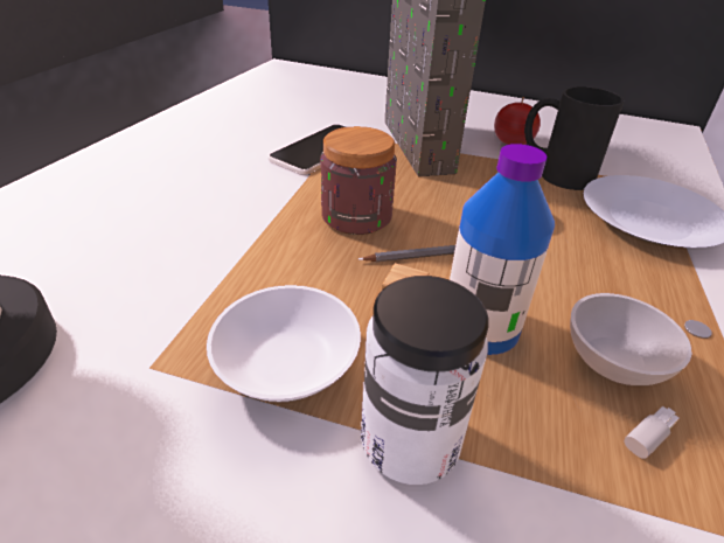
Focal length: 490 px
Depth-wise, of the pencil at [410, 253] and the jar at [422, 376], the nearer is the jar.
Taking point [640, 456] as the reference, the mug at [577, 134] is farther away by 24 centimetres.
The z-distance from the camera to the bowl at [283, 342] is 40 centimetres.
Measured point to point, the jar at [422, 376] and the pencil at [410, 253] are 25 centimetres apart.
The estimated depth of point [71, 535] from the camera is 29 centimetres.
